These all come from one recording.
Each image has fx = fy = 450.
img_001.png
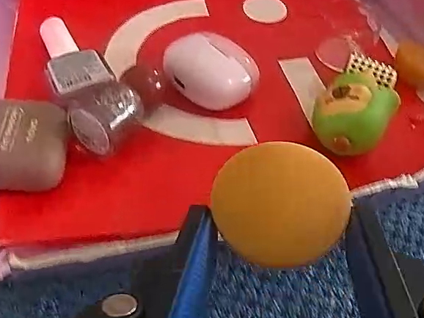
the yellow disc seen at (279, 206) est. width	3.6 centimetres
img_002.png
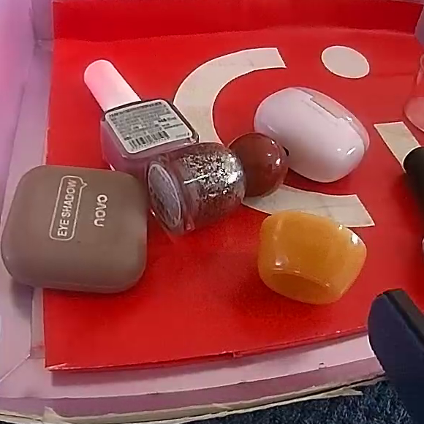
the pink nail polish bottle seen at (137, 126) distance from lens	18.6 centimetres
